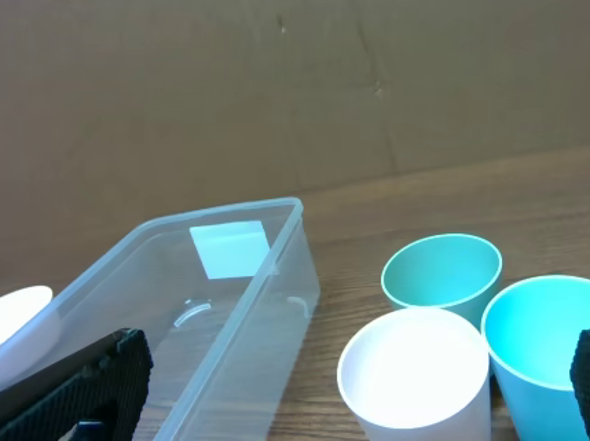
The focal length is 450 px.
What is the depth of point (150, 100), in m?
0.659
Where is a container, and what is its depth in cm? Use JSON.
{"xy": [204, 280], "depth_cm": 47.0}
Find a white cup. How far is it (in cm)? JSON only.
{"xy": [416, 360], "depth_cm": 23.6}
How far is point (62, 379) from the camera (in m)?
0.070
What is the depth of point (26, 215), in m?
0.811
